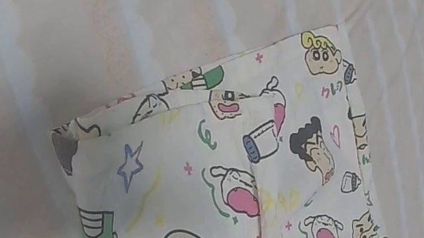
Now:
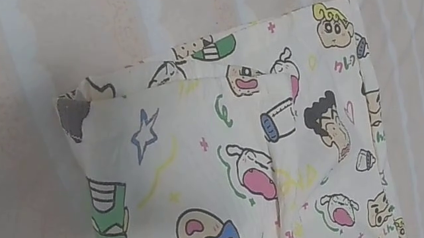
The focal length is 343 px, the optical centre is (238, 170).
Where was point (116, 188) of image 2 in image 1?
[104, 216]
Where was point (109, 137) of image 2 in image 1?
[96, 172]
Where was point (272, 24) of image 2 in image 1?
[260, 54]
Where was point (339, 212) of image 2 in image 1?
[322, 232]
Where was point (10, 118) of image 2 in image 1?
[11, 147]
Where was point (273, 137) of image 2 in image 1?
[255, 157]
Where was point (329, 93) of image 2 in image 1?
[314, 119]
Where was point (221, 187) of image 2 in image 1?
[204, 207]
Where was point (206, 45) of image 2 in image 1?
[194, 77]
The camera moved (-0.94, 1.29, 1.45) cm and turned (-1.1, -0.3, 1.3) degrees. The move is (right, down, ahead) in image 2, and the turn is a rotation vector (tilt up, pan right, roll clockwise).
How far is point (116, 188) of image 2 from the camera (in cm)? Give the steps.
In image 1: (104, 216)
Lens distortion: too large to triangulate
Depth by eye ≈ 15.1 cm
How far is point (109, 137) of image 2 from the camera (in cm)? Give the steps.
In image 1: (96, 172)
Lens distortion: too large to triangulate
Depth by eye ≈ 14.3 cm
